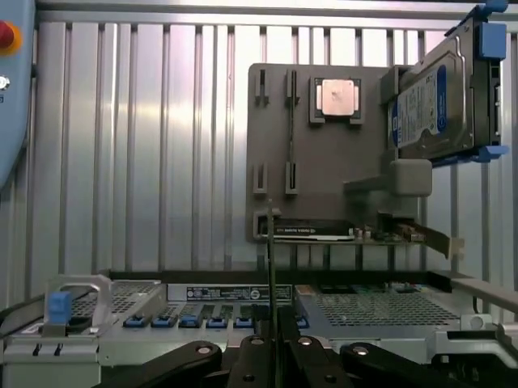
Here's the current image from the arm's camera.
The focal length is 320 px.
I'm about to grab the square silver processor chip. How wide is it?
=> 42mm wide.
